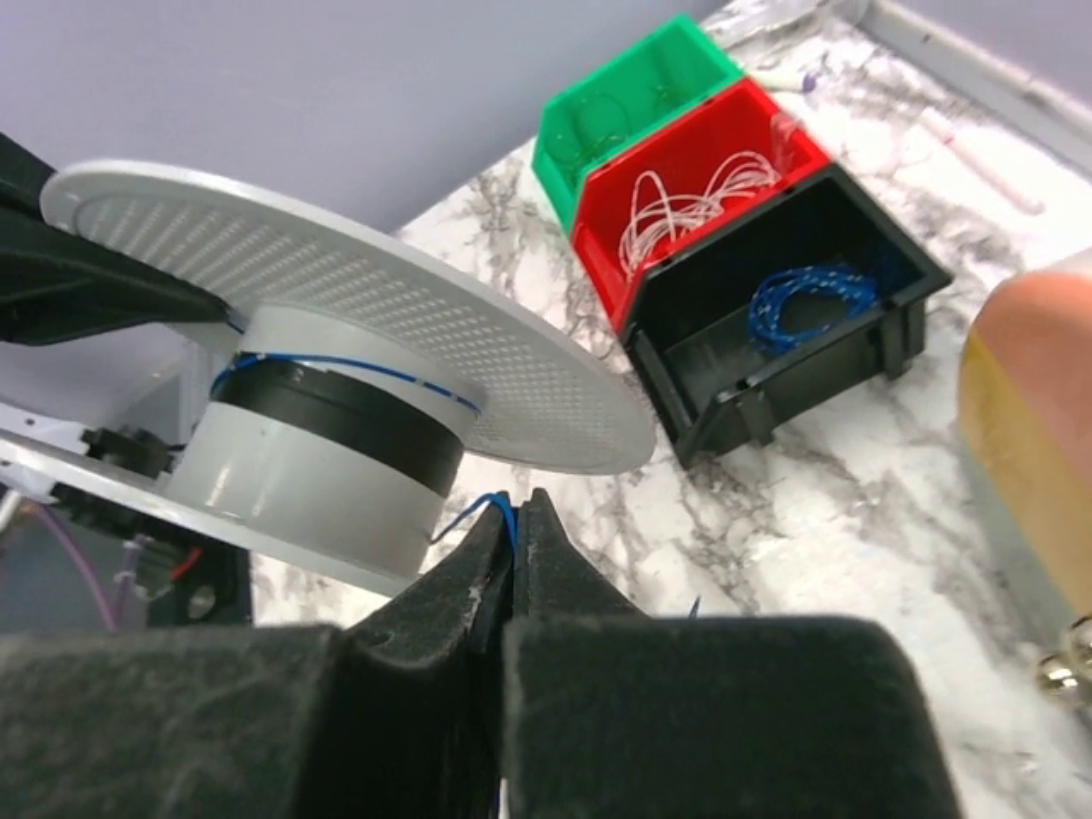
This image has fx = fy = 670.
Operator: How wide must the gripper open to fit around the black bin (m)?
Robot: 0.129
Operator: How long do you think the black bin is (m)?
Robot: 0.182
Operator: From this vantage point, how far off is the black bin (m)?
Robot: 0.399
